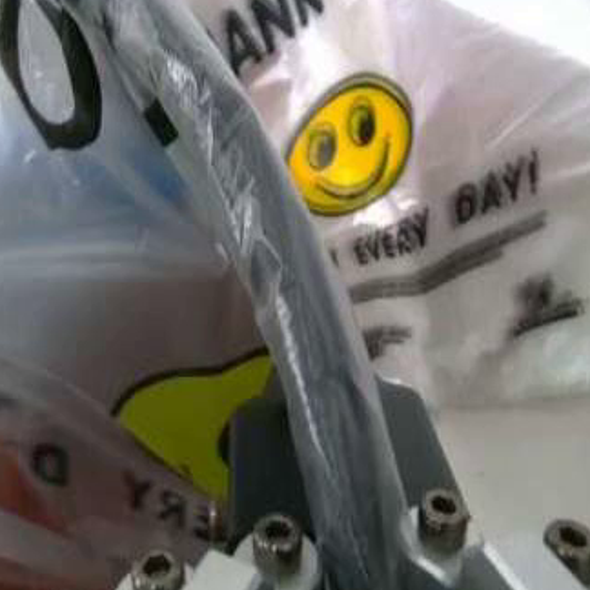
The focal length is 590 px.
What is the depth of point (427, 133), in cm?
35.8
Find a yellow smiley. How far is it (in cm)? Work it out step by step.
Pixel: (350, 150)
Edge pixels: (313, 107), (390, 184)
Span in the image = √((390 − 313)² + (184 − 107)²) = 109 px
True span ≈ 7.0 cm
Depth = focal length × true span ÷ span in the image = 590 × 7.0 ÷ 109 = 37.9 cm
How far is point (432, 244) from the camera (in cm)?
38.6
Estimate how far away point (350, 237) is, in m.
0.424
